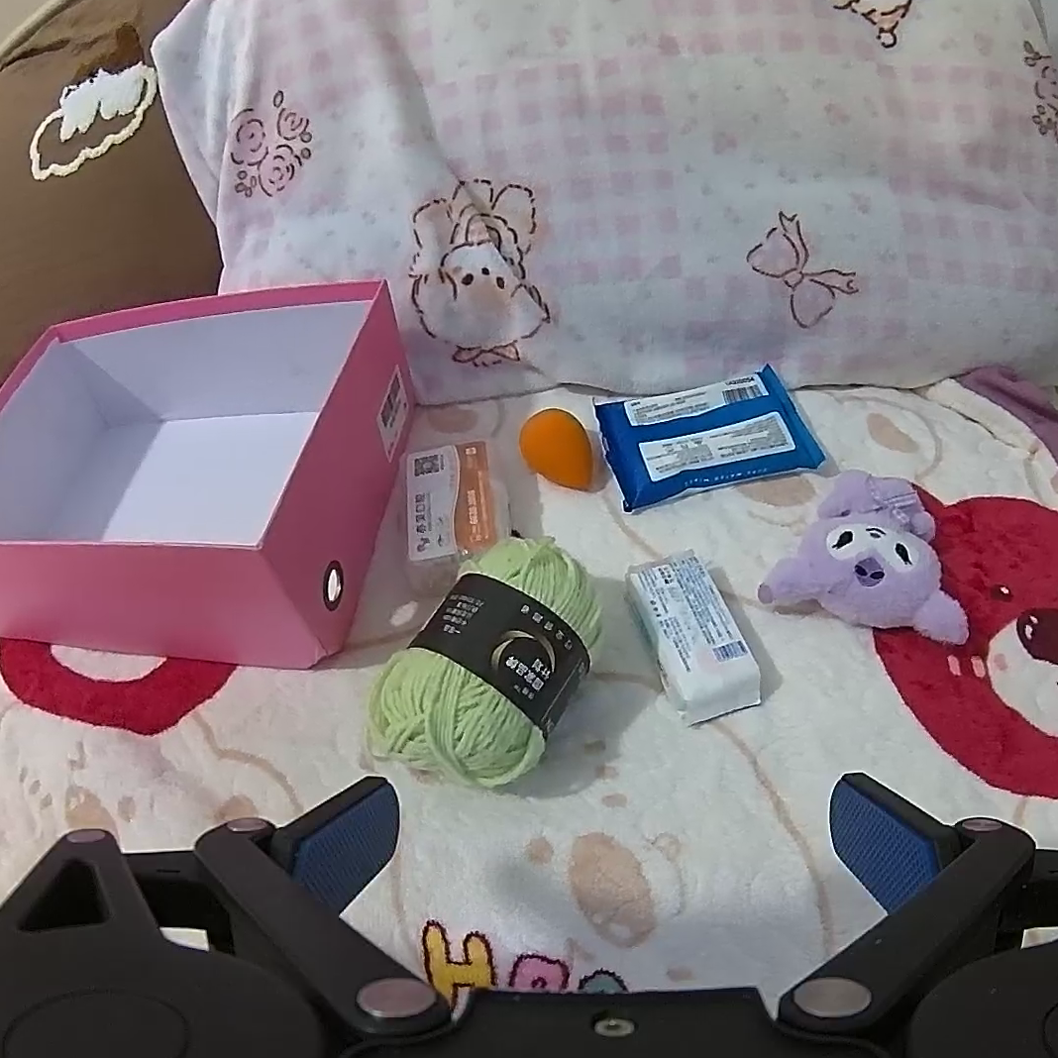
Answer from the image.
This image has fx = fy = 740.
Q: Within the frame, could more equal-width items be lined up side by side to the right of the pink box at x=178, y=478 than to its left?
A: yes
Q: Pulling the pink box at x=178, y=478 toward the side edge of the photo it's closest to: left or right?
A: left
